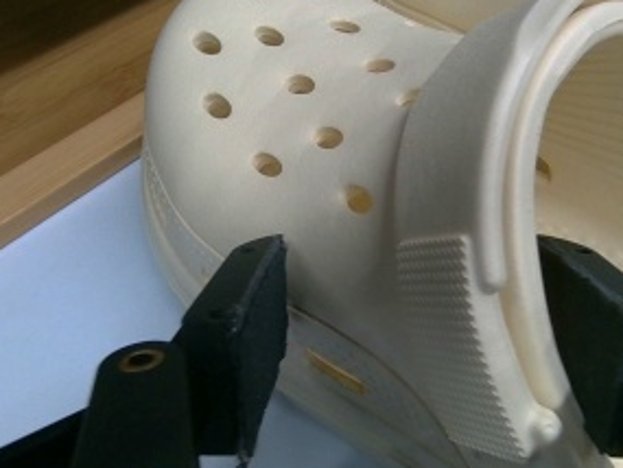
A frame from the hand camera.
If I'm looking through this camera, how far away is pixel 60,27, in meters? About 0.236 meters.
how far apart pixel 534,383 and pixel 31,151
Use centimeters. About 20.0 centimeters.
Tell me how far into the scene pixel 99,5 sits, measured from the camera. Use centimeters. About 24.2 centimeters.
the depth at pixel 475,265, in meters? About 0.073 meters.
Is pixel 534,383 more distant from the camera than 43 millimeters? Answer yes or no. Yes.
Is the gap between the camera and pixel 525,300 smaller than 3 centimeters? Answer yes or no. No.
